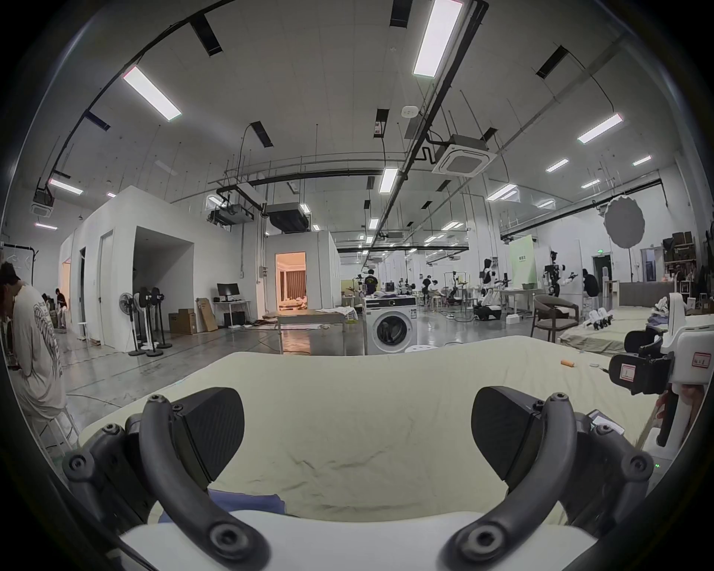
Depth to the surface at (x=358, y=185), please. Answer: 8.17 m
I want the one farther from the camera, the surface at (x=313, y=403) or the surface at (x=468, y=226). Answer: The surface at (x=468, y=226)
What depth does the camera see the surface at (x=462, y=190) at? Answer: 7.01 m
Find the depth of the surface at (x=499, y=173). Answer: 6.47 m
